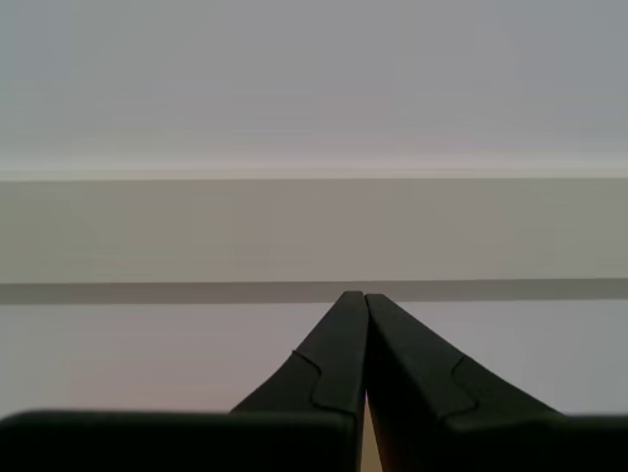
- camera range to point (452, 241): 45.0 cm.
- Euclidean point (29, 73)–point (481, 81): 35.9 cm.
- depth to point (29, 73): 38.5 cm.
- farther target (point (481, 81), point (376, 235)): Point (376, 235).
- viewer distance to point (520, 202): 43.9 cm.
